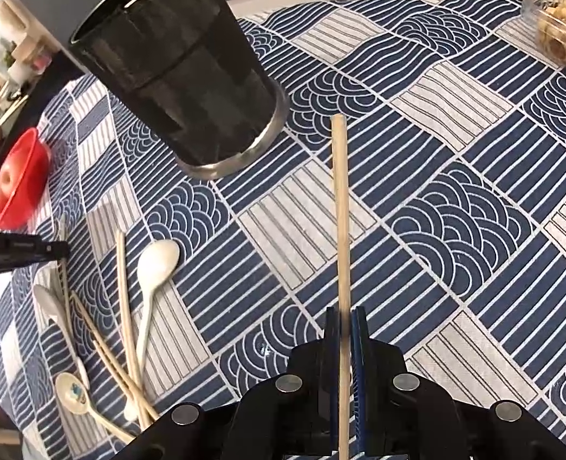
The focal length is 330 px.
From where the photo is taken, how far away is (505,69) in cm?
21.3

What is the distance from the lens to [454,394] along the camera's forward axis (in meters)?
0.152

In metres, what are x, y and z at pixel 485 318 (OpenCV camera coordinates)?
(0.114, 0.051, 0.160)

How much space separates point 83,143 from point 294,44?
326 mm

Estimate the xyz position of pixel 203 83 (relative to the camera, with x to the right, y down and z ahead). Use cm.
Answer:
(-5.5, -9.5, 20.0)

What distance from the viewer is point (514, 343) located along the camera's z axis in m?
0.148

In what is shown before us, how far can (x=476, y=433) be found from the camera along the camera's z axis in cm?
5.4

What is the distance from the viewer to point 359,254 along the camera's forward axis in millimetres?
205

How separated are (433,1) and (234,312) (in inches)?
14.35

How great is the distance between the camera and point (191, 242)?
261mm

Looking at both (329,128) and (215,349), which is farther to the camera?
(329,128)

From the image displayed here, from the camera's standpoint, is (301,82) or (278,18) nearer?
(301,82)

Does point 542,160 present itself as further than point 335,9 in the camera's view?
No

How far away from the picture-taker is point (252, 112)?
24.4cm

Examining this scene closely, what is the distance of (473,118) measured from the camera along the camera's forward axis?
20.7 cm

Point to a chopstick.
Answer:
(342, 222)

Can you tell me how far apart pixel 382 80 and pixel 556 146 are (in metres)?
0.151

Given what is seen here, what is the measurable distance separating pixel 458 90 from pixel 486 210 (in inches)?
4.22
